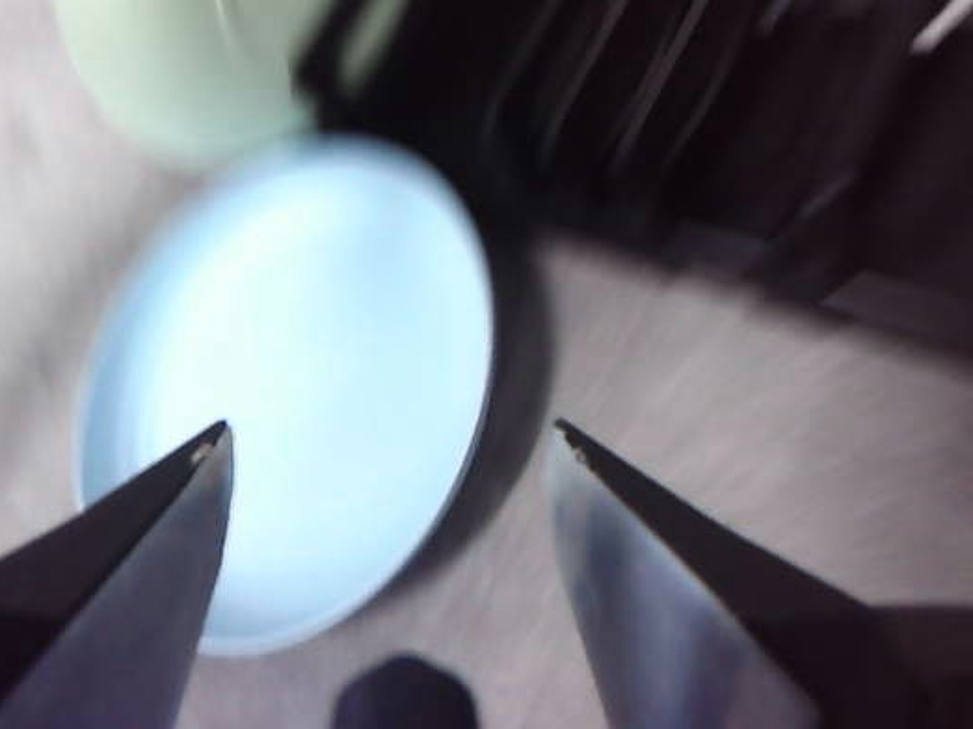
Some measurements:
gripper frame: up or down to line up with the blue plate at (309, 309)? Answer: down
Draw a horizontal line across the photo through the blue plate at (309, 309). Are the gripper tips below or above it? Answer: below
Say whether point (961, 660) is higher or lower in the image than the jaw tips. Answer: lower
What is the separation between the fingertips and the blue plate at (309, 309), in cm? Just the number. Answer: 22.9
